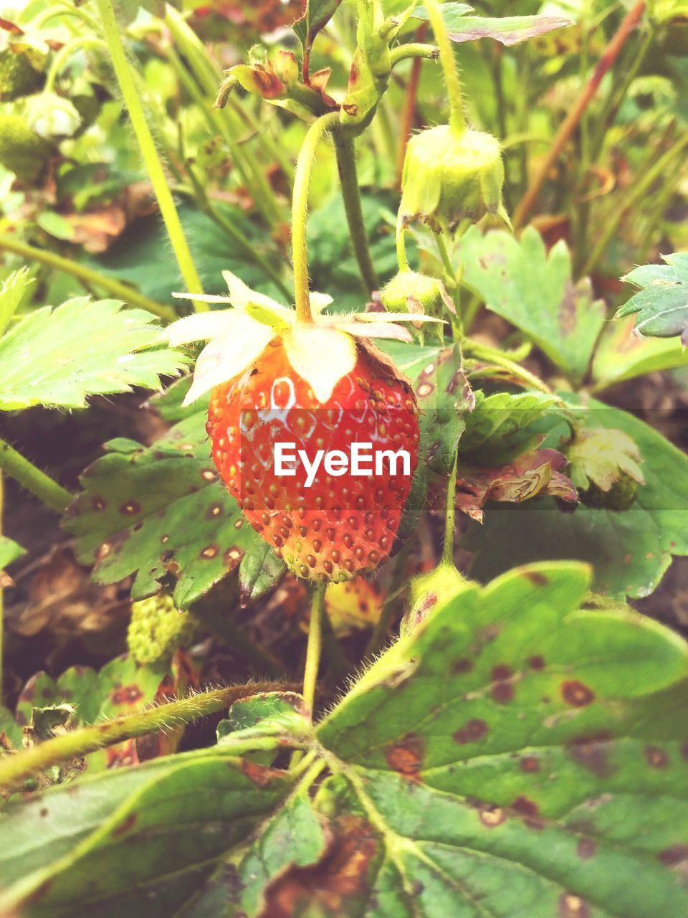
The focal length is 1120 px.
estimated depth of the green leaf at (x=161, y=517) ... 6.3 inches
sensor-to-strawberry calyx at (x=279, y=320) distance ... 5.3 inches
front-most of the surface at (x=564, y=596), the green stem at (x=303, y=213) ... the surface at (x=564, y=596)
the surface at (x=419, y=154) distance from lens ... 5.4 inches
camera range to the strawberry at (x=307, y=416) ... 5.3 inches
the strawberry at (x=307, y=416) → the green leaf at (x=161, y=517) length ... 1.4 inches
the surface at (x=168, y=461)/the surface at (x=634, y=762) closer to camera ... the surface at (x=634, y=762)
